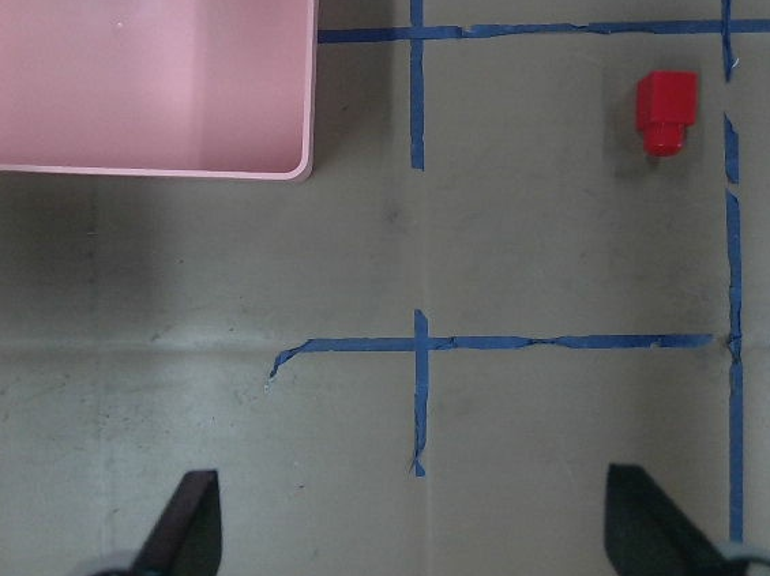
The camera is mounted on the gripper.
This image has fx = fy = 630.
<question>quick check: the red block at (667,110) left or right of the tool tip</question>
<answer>Right.</answer>
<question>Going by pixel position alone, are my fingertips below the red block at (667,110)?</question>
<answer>Yes.</answer>
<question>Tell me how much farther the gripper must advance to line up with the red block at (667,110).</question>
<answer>30.7 cm.</answer>
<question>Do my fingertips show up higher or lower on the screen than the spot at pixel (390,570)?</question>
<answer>Higher.</answer>
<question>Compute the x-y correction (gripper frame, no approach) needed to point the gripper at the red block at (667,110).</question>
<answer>20.4 cm right and 12.6 cm up.</answer>
